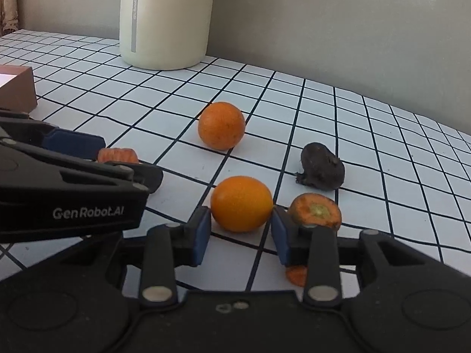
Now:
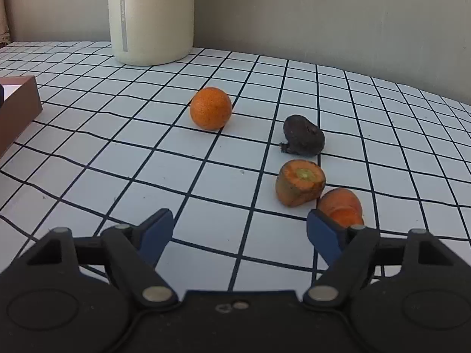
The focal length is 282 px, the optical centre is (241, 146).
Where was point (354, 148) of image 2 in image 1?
[374, 183]
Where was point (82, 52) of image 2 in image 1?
[88, 48]
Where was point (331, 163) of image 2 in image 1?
[349, 200]
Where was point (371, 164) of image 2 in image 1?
[391, 203]
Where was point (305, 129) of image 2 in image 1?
[326, 159]
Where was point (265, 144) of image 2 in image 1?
[279, 172]
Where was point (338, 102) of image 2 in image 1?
[357, 130]
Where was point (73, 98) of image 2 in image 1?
[71, 96]
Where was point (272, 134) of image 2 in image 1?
[287, 161]
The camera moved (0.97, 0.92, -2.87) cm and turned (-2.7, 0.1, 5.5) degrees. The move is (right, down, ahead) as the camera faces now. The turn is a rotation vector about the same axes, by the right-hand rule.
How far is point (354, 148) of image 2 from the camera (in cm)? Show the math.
Match in image 1: (374, 183)
Lens distortion: too large to triangulate
Depth by eye ≈ 26.3 cm
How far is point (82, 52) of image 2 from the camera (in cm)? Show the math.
Match in image 1: (88, 48)
Lens distortion: too large to triangulate
Depth by eye ≈ 43.4 cm
